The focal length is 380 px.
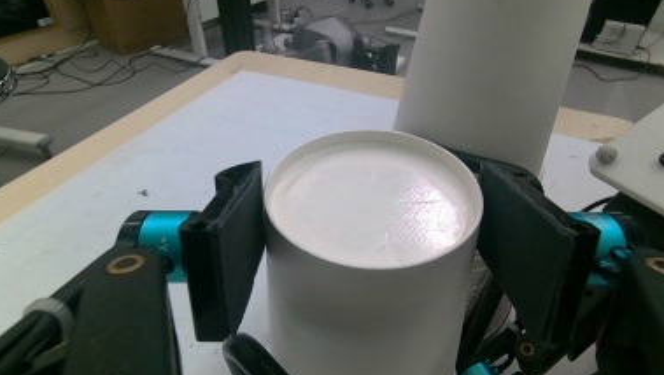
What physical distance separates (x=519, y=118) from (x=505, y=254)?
0.077m

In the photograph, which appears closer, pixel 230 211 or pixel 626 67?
pixel 230 211

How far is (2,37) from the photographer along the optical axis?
204.2 cm

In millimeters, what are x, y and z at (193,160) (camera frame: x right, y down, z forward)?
(-132, -26, 364)

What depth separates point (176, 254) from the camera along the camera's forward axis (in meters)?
0.080

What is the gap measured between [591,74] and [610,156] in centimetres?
248.7

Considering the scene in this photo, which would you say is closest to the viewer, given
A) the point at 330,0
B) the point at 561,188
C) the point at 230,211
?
the point at 230,211

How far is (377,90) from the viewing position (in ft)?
1.657

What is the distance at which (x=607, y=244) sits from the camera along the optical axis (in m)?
0.075

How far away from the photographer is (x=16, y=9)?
82.23 inches

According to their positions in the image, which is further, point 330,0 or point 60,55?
point 330,0

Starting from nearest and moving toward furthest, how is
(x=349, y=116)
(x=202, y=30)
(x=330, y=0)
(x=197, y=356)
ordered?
(x=197, y=356)
(x=349, y=116)
(x=202, y=30)
(x=330, y=0)

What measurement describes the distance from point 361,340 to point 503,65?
4.12 inches

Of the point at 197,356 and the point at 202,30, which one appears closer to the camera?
the point at 197,356

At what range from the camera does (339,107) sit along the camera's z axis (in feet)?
1.492

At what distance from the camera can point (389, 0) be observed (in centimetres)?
314.5

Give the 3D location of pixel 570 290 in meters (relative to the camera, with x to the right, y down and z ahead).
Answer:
(0.043, 0.019, 0.068)

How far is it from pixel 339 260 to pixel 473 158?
3.53 inches

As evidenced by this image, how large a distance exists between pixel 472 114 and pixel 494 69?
0.71 inches

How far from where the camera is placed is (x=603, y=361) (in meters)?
0.069

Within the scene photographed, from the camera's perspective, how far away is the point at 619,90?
1.942m

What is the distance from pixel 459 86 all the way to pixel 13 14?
2790mm

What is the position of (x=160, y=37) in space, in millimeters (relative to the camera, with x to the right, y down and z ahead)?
(-1049, -916, 2320)
